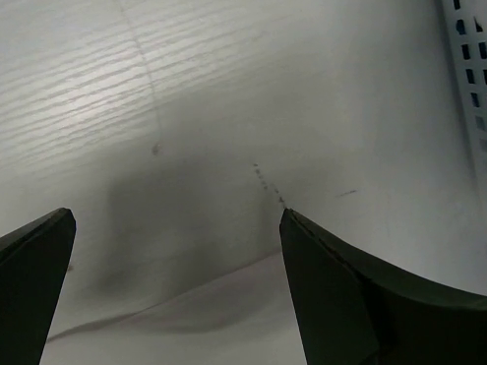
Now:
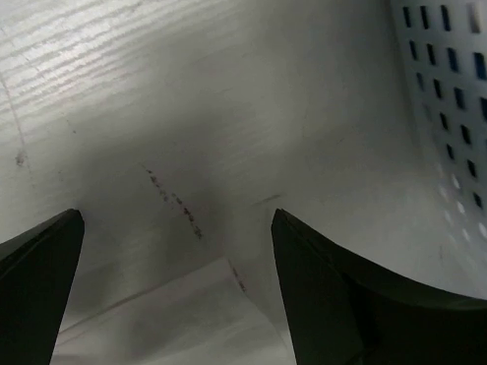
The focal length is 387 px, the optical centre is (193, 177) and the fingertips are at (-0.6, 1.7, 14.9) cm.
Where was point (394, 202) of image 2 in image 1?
[447, 201]
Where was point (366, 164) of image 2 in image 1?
[426, 168]
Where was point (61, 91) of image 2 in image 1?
[194, 98]
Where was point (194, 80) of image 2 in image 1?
[295, 94]
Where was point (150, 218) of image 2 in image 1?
[252, 203]
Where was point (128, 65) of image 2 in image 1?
[247, 80]
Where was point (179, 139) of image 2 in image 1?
[280, 140]
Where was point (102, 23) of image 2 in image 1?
[232, 48]
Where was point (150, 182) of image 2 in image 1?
[254, 173]
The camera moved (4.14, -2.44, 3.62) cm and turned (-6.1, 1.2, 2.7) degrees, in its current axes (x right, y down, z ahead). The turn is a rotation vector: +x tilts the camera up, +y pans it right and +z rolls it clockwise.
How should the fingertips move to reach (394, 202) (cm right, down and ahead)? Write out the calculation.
Same point in image 1: (447, 201)
Lens distortion: small
With the camera's turn undone = (447, 201) rotated by (6.1, -1.2, -2.7) degrees = (436, 148)
Shift in y = 148 - 202 = -54 px
Pixels from centre = 148 - 177 = -29 px
Depth = (focal length * move down - pixels from centre * move ahead) / shift = (387 * (-2.44) - (-29) * 3.62) / (-54) = (-944.28 - (-104.98)) / (-54) = -839.3 / (-54) = 15.5 cm
Right of the camera = (x - centre x) * depth / focal length = (394 - 193) * 15.5 / 387 = 8.1 cm
Down from the camera = (y - centre y) * depth / focal length = (202 - 177) * 15.5 / 387 = 1.0 cm
Offset = (right, down, depth) - fingertips = (8.1, 1.0, 15.5) - (-0.6, 1.7, 14.9) = (8.7, -0.7, 0.6) cm
Is that point where the fingertips would close? no
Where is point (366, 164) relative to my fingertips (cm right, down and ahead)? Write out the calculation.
Same point in image 1: (426, 168)
Lens distortion: small
With the camera's turn undone = (426, 168) rotated by (6.1, -1.2, -2.7) degrees = (416, 116)
Shift in x = 416 - 366 = 50 px
Pixels from centre = 416 - 193 = 223 px
Depth = (focal length * move right - pixels from centre * move ahead) / shift = (387 * 4.14 - 223 * 3.62) / 50 = (1602.18 - 807.26) / 50 = 794.92 / 50 = 15.9 cm
Right of the camera = (x - centre x) * depth / focal length = (366 - 193) * 15.9 / 387 = 7.1 cm
Down from the camera = (y - centre y) * depth / focal length = (164 - 177) * 15.9 / 387 = -0.5 cm
Offset = (right, down, depth) - fingertips = (7.1, -0.5, 15.9) - (-0.6, 1.7, 14.9) = (7.7, -2.2, 1.0) cm
Is that point where the fingertips would close? no
